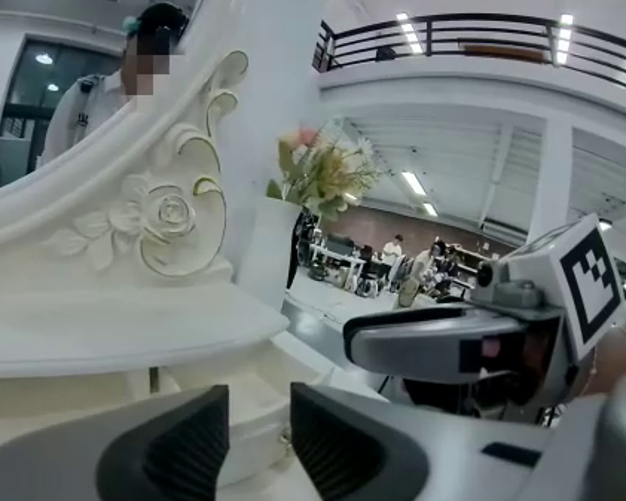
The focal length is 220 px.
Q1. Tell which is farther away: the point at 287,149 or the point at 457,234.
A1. The point at 457,234.

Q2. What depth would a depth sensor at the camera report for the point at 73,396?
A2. Approximately 12 cm.

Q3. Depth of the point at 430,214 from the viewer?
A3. Approximately 506 cm.

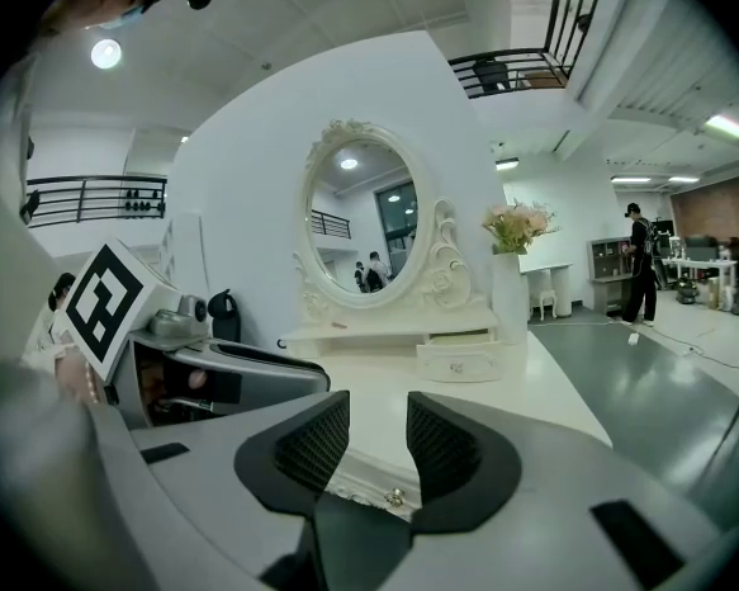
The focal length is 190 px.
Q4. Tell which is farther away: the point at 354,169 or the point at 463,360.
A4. The point at 354,169.

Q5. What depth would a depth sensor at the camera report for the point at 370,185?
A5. Approximately 63 cm.

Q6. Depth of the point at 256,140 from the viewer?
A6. Approximately 87 cm.

